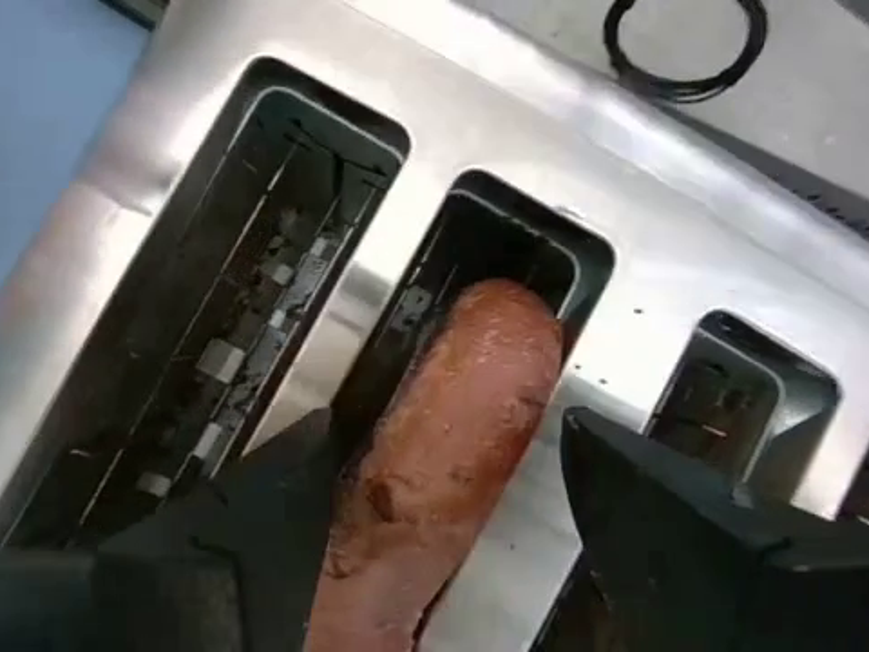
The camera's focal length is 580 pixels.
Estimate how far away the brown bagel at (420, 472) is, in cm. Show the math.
True span ≈ 2.8 cm
Edge pixels: (369, 443), (491, 512)
Span in the image = √((491 − 369)² + (512 − 443)²) = 140 px
Depth = focal length × true span / span in the image = 580 × 2.8 / 140 = 11.6 cm
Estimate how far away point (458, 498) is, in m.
0.108
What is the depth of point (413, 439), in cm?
10.6
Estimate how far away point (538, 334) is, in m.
0.113
